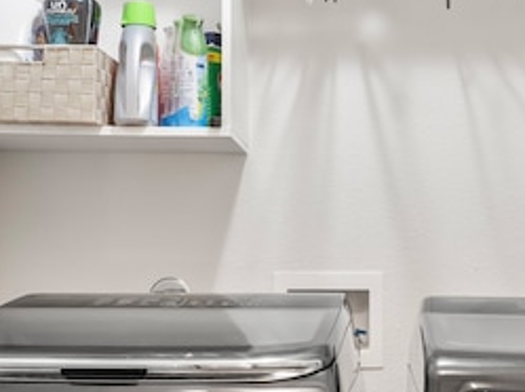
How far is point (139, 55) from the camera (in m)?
1.321
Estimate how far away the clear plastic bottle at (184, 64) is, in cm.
136.0
